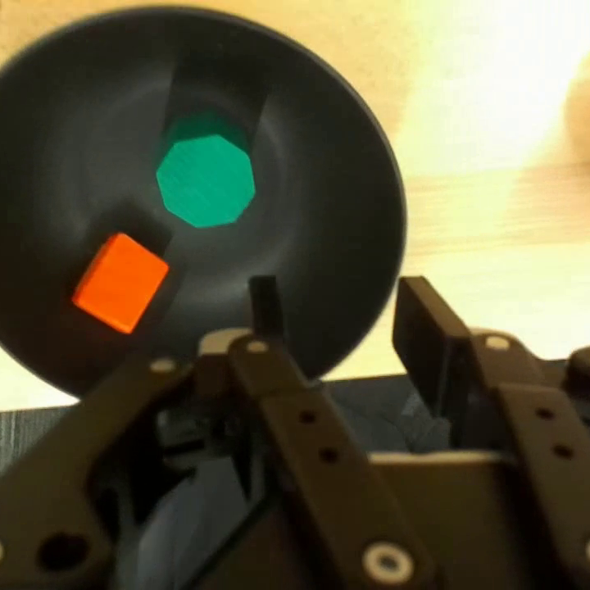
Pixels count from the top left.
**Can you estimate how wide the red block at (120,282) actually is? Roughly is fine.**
approximately 3 centimeters

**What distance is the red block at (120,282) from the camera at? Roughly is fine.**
approximately 27 centimeters

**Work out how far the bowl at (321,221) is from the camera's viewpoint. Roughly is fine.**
approximately 27 centimeters

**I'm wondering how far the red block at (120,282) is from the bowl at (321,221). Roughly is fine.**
approximately 9 centimeters

